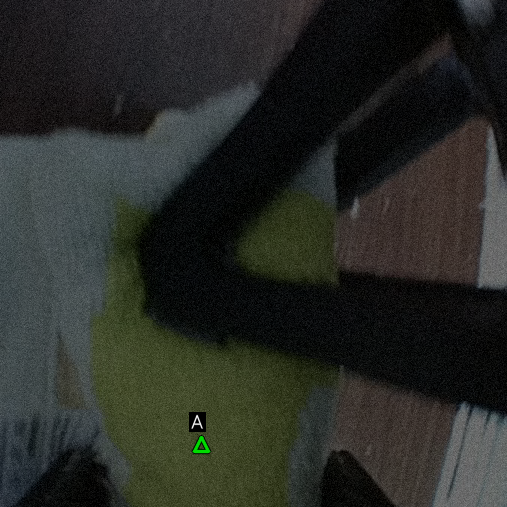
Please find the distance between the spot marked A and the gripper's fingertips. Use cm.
From the fingertips, the distance to the spot marked A comes to 2.6 cm.
